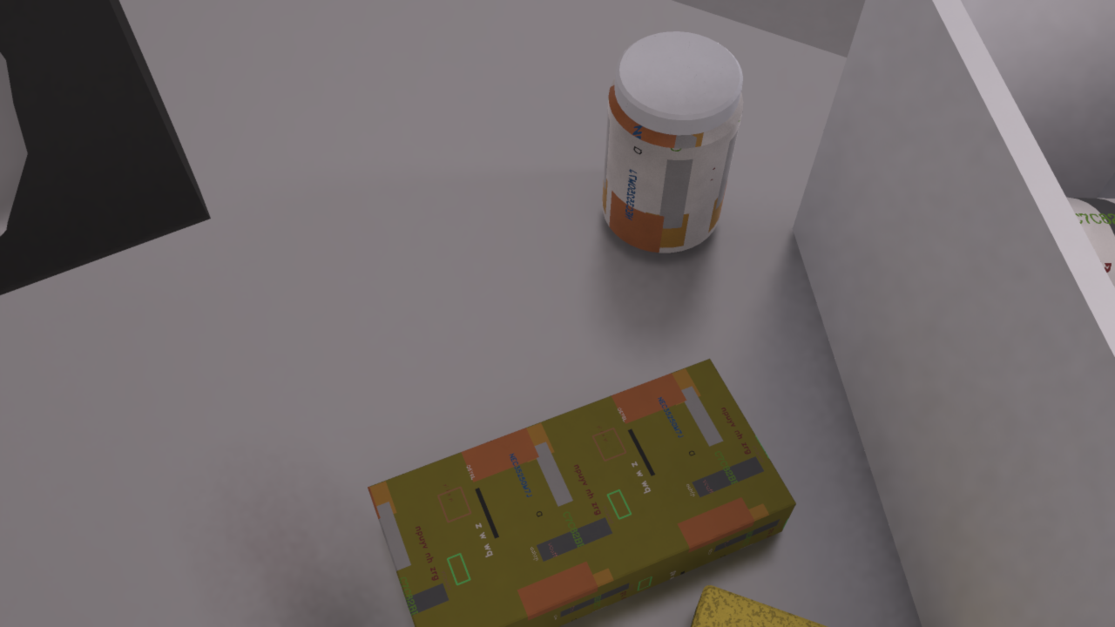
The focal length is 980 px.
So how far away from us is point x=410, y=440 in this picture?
53.8 cm.
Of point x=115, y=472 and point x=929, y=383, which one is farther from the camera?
Point x=115, y=472.
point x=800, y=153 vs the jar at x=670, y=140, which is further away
Point x=800, y=153.
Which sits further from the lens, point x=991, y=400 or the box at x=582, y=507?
The box at x=582, y=507.
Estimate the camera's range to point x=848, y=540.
50.7 cm.
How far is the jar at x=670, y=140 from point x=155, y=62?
40.3 cm.
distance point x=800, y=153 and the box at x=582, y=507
31.0 cm.
